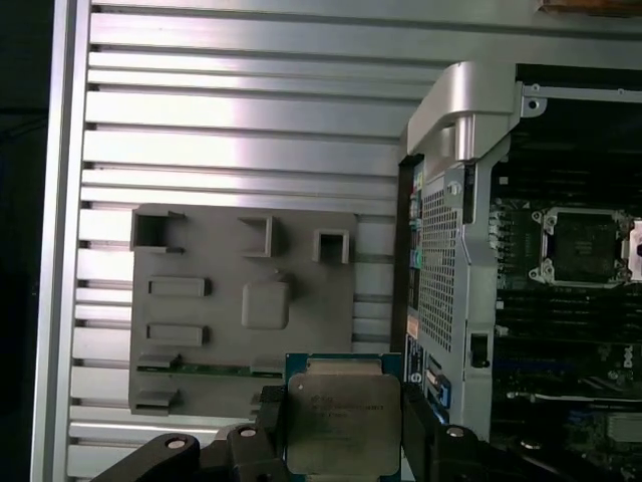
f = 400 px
Depth comparison of the spot at (29,414) and the spot at (308,186): the farther is the spot at (29,414).
The narrow green strip seen at (216,369) lies at roughly 38 cm from the camera.
The vector from the narrow green strip seen at (216,369) to the spot at (326,216) has a length of 18 cm.
From the spot at (120,159) to the spot at (29,414) it is 126 cm.
The spot at (179,185) has a depth from the camera of 40 cm.
